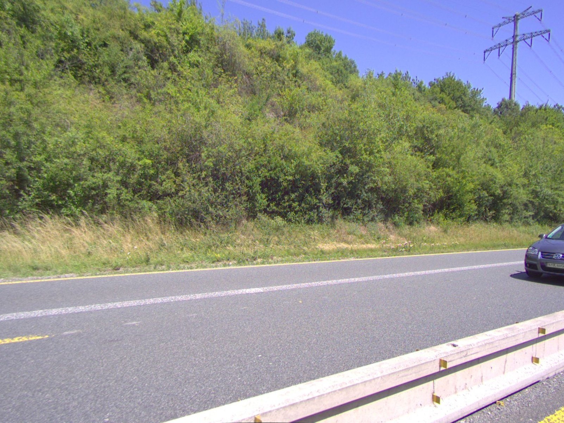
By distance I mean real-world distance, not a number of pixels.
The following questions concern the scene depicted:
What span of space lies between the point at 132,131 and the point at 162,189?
250 cm

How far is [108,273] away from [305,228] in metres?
8.85

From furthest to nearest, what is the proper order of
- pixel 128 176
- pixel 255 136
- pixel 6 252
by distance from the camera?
pixel 255 136 → pixel 128 176 → pixel 6 252

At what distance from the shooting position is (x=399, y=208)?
64.0 feet

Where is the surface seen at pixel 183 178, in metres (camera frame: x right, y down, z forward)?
(-3.53, -1.14, 12.32)

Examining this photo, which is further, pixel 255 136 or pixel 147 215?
pixel 255 136

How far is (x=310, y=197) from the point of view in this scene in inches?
612

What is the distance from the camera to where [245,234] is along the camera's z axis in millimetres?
13117

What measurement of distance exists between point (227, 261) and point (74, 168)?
225 inches

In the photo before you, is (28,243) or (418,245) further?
(418,245)

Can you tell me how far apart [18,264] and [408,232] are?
16.0 metres

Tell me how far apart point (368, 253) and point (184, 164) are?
7.71 metres

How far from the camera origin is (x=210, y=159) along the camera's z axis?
13.2m

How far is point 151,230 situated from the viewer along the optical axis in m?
11.7

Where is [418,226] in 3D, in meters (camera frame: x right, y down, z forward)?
(7.50, 0.79, 19.45)

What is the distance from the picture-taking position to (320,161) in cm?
1585

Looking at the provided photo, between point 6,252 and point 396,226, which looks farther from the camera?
point 396,226

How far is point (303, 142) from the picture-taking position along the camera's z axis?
14463 mm

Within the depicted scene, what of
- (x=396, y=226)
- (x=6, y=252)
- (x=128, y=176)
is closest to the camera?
(x=6, y=252)

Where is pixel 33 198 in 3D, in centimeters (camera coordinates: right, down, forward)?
(-730, -37, 990)

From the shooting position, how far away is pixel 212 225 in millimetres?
13077

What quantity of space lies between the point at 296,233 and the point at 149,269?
7.23 metres

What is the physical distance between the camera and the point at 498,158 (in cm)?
2801
